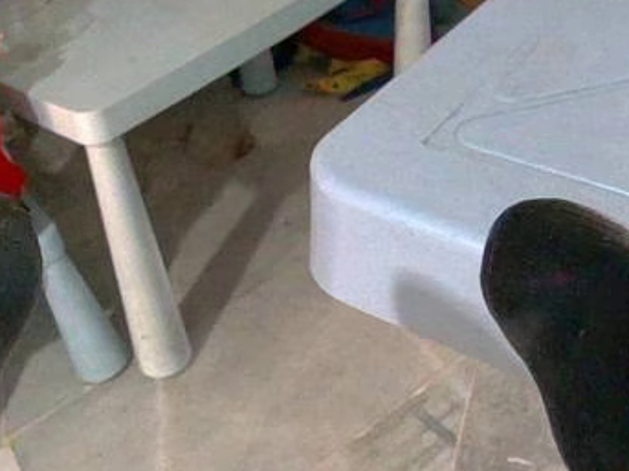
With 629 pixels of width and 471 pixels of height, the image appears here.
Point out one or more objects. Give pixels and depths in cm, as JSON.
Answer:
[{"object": "marble floor", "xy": [252, 433], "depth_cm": 102.8}]

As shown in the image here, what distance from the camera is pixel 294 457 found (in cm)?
99.5

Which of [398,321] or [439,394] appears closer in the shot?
[398,321]

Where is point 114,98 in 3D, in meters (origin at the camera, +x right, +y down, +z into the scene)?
(-0.229, -0.157, 0.832)

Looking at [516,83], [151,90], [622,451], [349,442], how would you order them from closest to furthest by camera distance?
[622,451] < [516,83] < [151,90] < [349,442]

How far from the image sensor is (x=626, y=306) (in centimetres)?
8.2

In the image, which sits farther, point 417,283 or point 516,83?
point 516,83

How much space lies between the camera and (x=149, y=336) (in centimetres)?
104.9

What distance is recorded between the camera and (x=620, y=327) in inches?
3.21

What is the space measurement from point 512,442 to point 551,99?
0.826m

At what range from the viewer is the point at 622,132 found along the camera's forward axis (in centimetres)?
21.5

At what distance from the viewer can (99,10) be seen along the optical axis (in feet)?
3.402

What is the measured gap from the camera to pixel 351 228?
0.200 m

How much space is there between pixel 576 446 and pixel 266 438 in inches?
38.03

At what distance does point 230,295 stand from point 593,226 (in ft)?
3.745

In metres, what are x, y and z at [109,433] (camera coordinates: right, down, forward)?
(-0.291, 0.279, 1.048)

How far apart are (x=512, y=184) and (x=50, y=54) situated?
87.5cm

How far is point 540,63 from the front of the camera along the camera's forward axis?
0.817 ft
